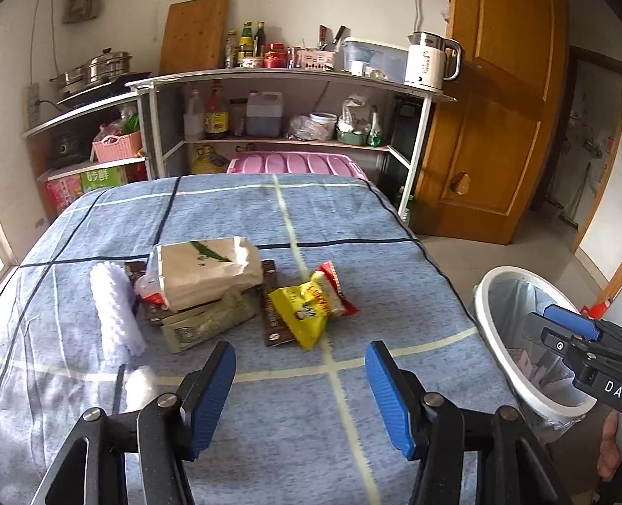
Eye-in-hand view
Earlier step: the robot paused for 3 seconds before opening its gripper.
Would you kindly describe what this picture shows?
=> Robot gripper jaws face a cloth-covered table scattered with wrappers and other packaging, with a lined bin to the right and kitchen shelves and an open door behind.
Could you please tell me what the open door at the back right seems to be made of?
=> Brown wood
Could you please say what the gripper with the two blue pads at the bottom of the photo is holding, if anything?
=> Nothing, it's empty
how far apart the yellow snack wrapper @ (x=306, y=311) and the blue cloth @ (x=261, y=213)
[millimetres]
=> 192 millimeters.
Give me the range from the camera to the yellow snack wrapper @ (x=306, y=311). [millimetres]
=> 209 millimeters.
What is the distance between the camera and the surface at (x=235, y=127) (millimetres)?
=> 1144 millimeters.
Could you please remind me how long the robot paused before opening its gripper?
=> 3 seconds
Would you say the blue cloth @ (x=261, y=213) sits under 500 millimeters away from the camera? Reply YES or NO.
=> YES.
